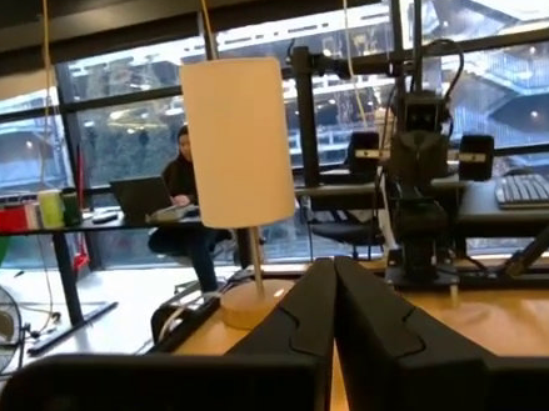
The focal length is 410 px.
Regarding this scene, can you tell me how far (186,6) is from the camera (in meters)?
3.225

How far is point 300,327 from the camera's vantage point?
0.066m

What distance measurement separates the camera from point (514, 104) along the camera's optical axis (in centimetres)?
299.4

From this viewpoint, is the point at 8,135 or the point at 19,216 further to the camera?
the point at 8,135

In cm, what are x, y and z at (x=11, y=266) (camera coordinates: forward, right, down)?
(379.8, -238.3, 55.8)

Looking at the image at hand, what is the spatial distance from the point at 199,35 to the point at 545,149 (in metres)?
2.895

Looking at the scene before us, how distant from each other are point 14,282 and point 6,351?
1.553 m

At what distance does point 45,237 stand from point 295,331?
13.361ft

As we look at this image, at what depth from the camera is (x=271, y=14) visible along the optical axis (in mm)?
3141

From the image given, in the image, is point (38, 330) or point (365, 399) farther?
point (38, 330)

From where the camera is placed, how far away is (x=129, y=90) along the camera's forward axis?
11.916 feet

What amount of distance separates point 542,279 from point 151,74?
3506 mm

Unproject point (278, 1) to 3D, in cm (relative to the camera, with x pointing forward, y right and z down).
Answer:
(311.1, 3.2, -157.1)

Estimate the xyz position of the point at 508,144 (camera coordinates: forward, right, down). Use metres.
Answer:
(3.052, 1.830, -0.479)

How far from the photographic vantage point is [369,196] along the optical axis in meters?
1.050

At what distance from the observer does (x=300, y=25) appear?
3.134 m

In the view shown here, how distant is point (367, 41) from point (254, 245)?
2872 millimetres

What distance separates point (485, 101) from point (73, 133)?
141.31 inches

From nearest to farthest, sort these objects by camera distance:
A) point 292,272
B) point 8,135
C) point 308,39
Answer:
point 292,272 < point 308,39 < point 8,135

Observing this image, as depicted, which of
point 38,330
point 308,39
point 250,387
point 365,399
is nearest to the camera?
point 250,387

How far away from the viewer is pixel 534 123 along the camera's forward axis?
2979 mm

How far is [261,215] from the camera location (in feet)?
2.002

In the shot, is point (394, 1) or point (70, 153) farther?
point (70, 153)
